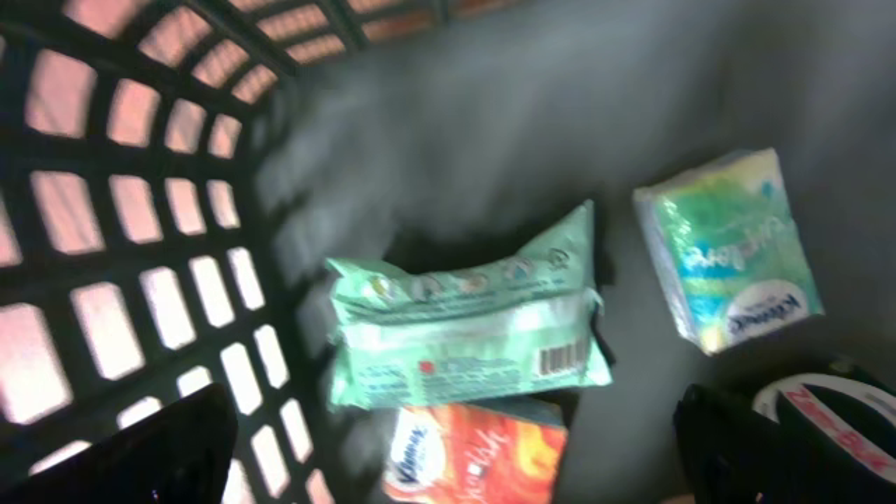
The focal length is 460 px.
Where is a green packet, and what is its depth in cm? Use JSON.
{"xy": [465, 335], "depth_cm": 18.3}
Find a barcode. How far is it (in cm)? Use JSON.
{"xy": [564, 357], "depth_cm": 19.0}
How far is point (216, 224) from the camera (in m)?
0.18
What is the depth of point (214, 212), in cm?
18.1
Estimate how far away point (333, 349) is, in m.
0.22
